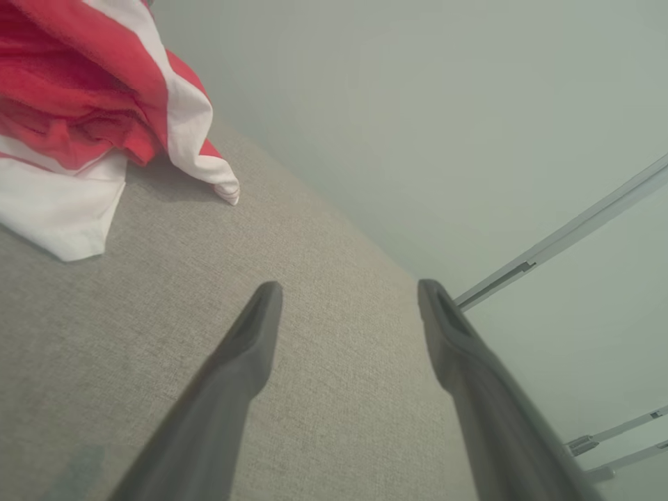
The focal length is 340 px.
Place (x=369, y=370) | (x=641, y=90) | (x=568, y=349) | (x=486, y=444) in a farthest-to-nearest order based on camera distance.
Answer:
(x=568, y=349)
(x=641, y=90)
(x=369, y=370)
(x=486, y=444)

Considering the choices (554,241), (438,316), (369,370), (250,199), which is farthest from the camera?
(554,241)

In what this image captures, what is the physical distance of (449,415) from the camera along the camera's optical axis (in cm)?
33.2

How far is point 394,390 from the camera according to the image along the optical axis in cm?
30.0

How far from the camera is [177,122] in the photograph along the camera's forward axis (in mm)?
228

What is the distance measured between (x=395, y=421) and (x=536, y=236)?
74.4 centimetres

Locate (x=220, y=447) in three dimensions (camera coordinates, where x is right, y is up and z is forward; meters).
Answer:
(-0.021, -0.037, 0.063)

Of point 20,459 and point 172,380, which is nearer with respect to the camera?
point 20,459

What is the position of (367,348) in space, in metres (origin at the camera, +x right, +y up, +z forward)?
(0.030, -0.090, 0.309)

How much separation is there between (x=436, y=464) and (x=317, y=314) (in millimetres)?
164

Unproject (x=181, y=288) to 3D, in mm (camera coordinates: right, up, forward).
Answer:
(-95, -24, 218)

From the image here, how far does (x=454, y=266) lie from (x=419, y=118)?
1.282ft

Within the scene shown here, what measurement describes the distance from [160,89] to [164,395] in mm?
167

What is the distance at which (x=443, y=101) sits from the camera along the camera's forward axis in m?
0.689

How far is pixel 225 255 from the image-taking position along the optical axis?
26.1 cm

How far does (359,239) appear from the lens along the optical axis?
0.484 metres

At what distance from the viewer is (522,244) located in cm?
84.5

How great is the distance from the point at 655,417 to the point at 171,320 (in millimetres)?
1720

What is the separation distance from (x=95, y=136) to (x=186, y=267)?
0.093 meters

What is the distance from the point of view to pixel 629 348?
3.277 feet

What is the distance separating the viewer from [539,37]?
61.7 centimetres

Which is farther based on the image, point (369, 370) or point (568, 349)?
point (568, 349)

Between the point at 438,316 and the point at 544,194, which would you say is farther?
the point at 544,194
